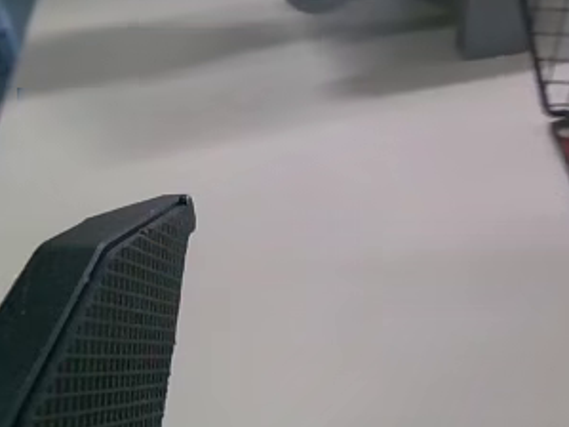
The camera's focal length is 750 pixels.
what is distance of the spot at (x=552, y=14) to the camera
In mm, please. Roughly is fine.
418 mm
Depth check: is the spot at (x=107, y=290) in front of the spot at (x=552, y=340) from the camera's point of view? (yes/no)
Yes
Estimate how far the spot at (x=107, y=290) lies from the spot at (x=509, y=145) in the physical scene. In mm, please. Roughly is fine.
293 mm
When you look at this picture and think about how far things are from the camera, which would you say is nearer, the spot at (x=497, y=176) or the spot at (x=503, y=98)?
The spot at (x=497, y=176)
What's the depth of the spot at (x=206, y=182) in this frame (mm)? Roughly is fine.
335 mm
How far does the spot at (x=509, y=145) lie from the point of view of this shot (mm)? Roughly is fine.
340 mm
